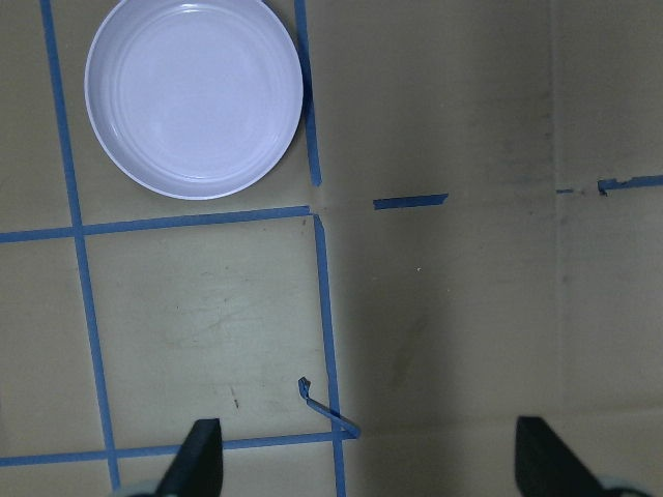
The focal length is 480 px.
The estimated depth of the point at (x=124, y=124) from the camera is 45.8 cm.
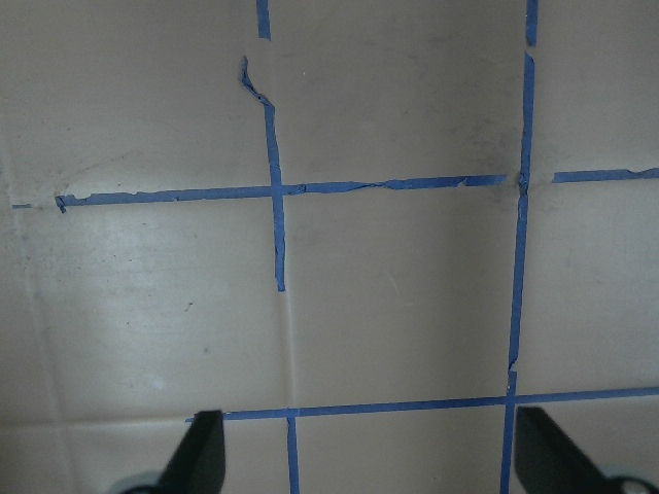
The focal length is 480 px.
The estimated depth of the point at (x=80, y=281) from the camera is 46.8 cm.
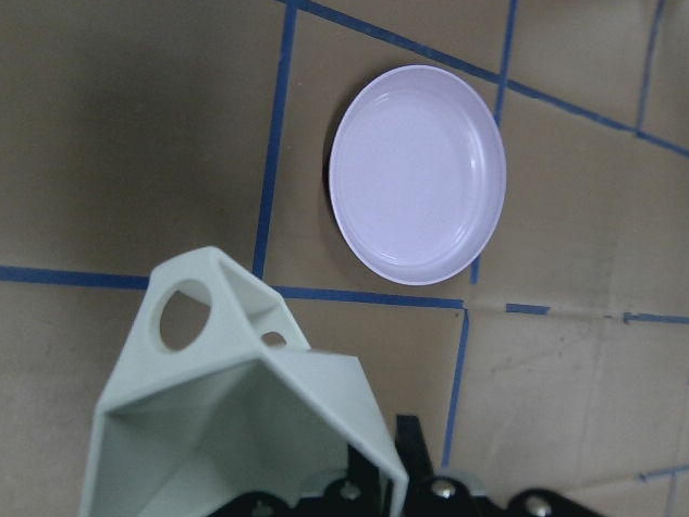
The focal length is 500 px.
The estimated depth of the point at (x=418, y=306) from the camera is 50.7 cm.
